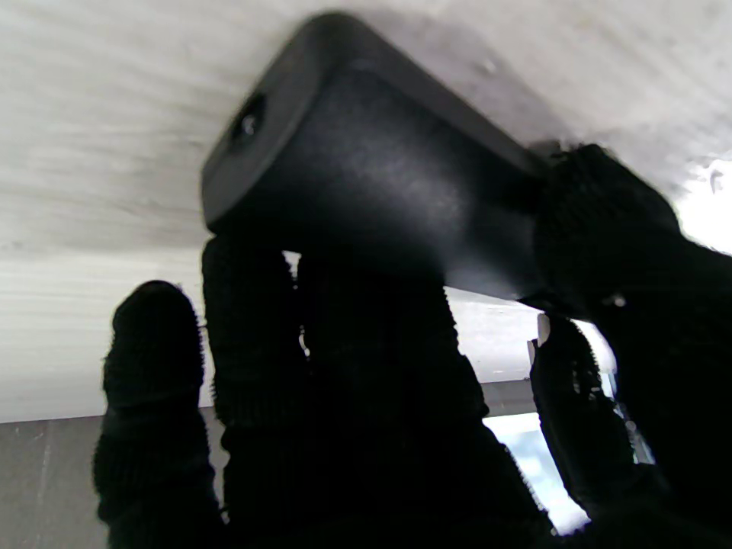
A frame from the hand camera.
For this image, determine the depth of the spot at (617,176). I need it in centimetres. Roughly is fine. Somewhere near 7 centimeters.
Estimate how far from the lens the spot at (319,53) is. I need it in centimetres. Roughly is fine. Close to 5 centimeters.
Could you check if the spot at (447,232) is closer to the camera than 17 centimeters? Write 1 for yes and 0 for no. 1
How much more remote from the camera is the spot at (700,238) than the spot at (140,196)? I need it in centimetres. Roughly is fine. 6 centimeters.
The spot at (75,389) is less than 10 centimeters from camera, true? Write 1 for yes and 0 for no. 0
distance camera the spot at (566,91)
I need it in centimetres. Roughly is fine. I'd estimate 6 centimeters.
